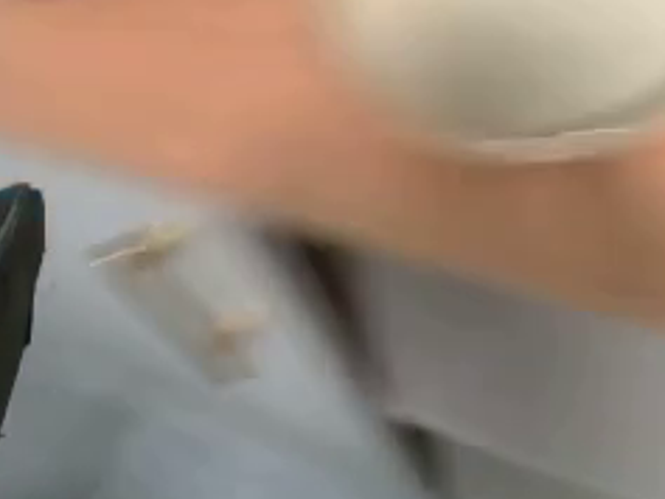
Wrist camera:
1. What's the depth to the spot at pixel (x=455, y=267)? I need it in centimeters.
Roughly 27.6 cm.
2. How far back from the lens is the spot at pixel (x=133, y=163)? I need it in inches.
It's about 13.1 in away.
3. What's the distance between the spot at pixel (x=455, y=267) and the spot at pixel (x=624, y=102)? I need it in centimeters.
8.1 cm
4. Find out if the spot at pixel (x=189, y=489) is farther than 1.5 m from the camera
No
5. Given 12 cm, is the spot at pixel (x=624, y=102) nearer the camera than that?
No
